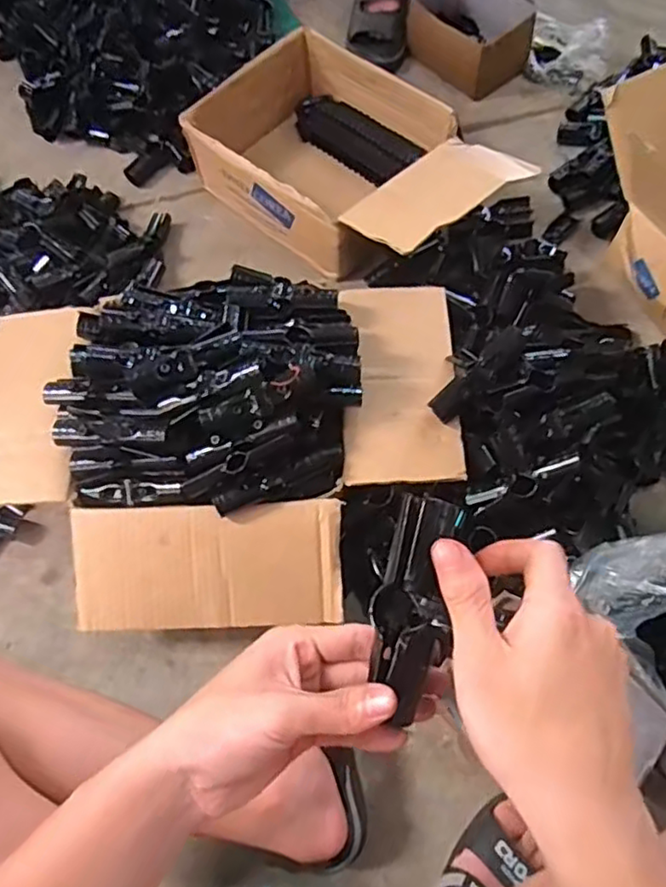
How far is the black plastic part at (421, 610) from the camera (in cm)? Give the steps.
Edges: (425, 494), (399, 728)
Actual span: about 12.7 cm
Apparent span = sqrt((425 - 399)^2 + (728 - 494)^2) = 235 px
Focal length: about 650 px
Depth = focal length * actual span / apparent span = 650 * 12.7 / 235 = 35.1 cm
